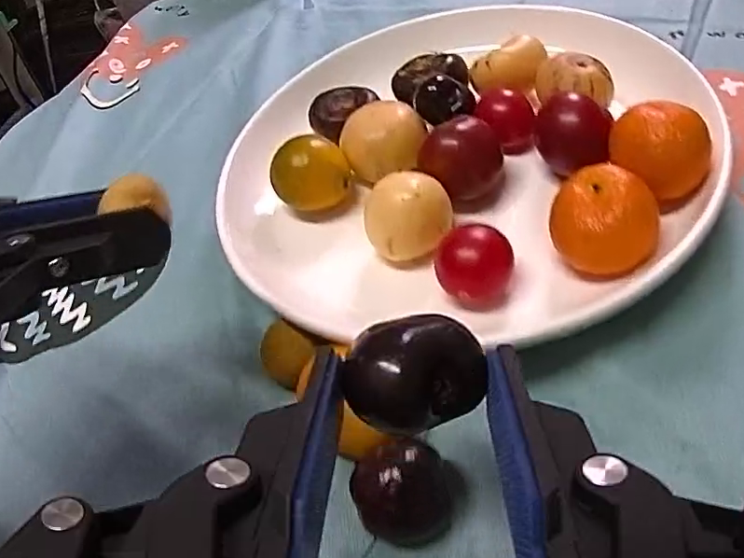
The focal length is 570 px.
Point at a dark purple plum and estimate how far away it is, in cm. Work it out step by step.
Position in the image: (415, 384)
Opposite edges: (392, 320), (436, 426)
Size in pixels = sqrt((436 - 392)^2 + (426 - 320)^2) = 115 px
Real size ≈ 2.5 cm
Distance = focal length * real size / size in pixels = 570 * 2.5 / 115 = 12.4 cm
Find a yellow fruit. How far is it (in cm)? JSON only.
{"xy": [287, 352], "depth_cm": 21.4}
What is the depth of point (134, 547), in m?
0.06
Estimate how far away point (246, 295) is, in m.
0.27
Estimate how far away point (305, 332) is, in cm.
21.7
